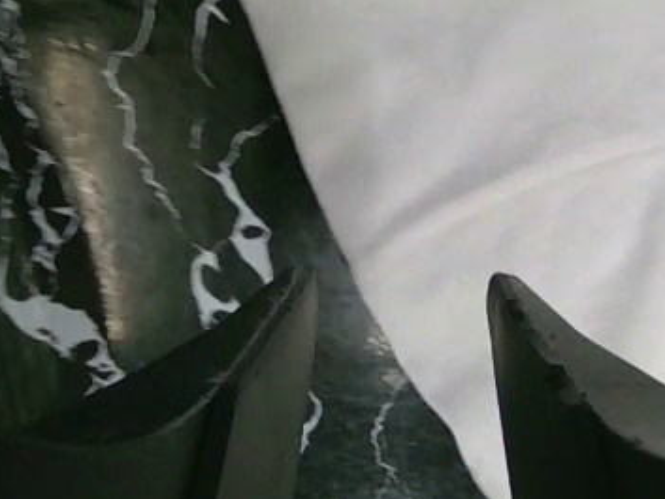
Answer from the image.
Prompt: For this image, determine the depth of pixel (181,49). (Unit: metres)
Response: 0.206

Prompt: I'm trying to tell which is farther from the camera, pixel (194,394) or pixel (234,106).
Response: pixel (234,106)

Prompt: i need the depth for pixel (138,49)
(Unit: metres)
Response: 0.205

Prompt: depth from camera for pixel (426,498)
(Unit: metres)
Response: 0.264

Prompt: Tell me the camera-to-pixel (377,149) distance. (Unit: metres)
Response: 0.218

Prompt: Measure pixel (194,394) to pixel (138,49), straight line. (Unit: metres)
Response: 0.143

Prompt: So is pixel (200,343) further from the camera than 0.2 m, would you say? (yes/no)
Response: No.

